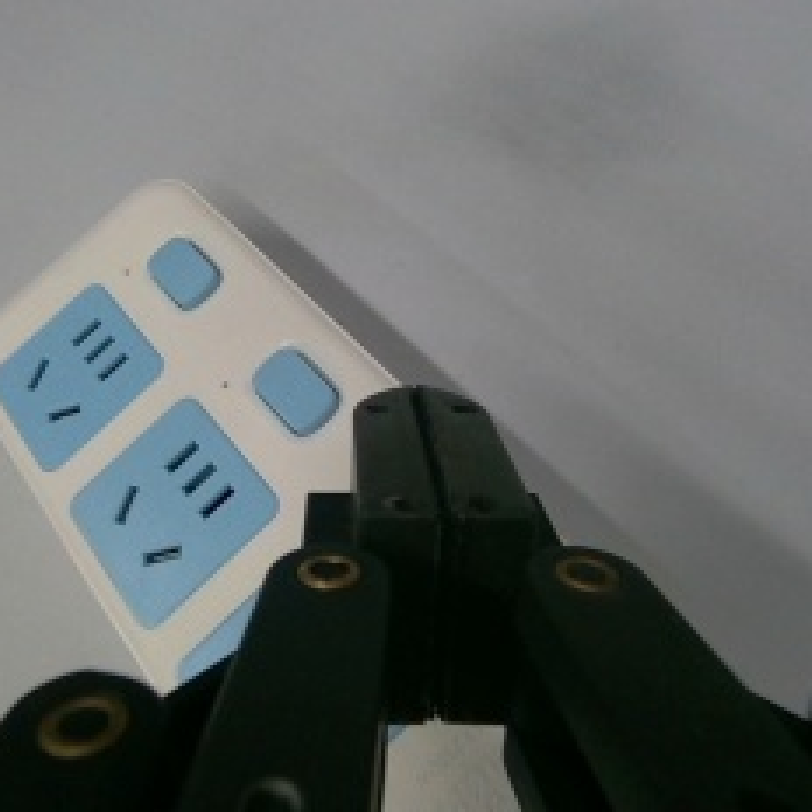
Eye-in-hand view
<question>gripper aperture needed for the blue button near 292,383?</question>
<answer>0.011 m</answer>
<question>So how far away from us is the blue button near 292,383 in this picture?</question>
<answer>0.149 m</answer>
